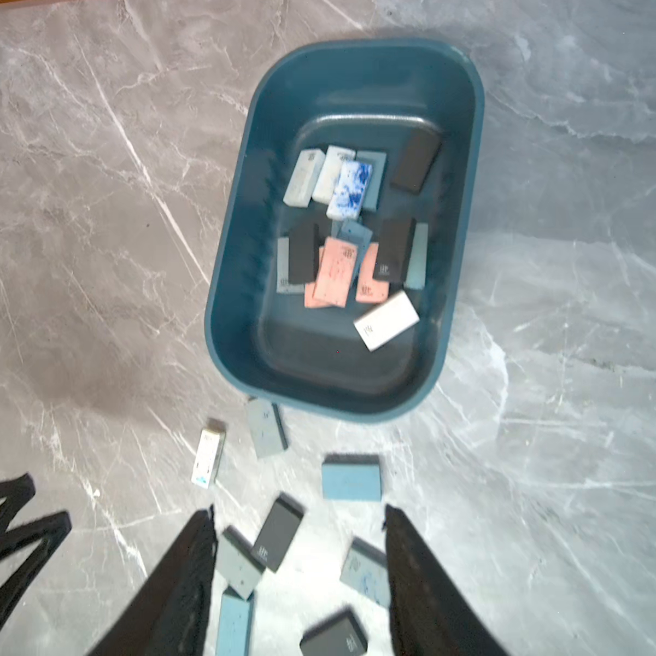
how much further forward from fingertips to the black eraser at <421, 146>
Options: 25.7 cm | 37.6 cm
25.7 cm

how much further forward from fingertips to the pink eraser at <341, 253>
Options: 38.1 cm | 20.0 cm | 72.7 cm | 10.5 cm
20.0 cm

how much further forward from fingertips to the blue eraser at <352, 481>
Options: 13.6 cm | 2.9 cm | 6.3 cm | 29.3 cm
13.6 cm

Right or left: which way to slide the gripper toward the pink eraser at <341, 253>?
Options: right | left
right

What move in the plane perpendicular to the gripper's axis makes the tool tip face the black eraser at <421, 146> head-on?
Options: right by 9.5 cm, up by 7.2 cm | right by 9.5 cm, down by 7.2 cm | left by 9.5 cm, up by 7.2 cm | left by 9.5 cm, down by 7.2 cm
right by 9.5 cm, up by 7.2 cm

What's the lateral misalignment of the blue eraser at <352, 481> relative to the jaws?
Options: right by 3.9 cm | left by 3.9 cm
right by 3.9 cm

